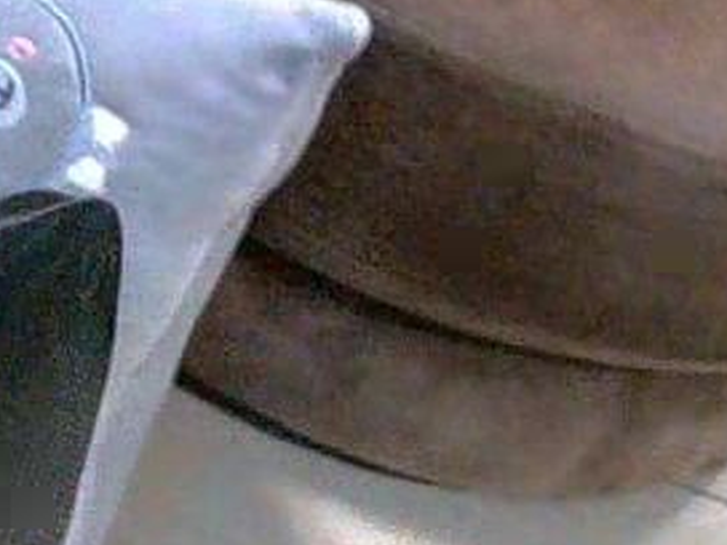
Q1. Camera distance of point <463, 185>? No need to be exact. Spell it out.
A1. Forty-seven centimetres.

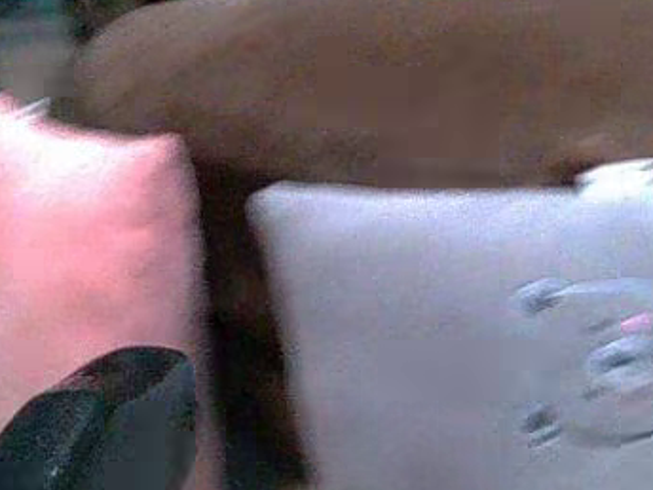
Q2. Camera distance of the grey pillow at <530, 462>? No need to be exact. Spell it out.
A2. Thirty-five centimetres.

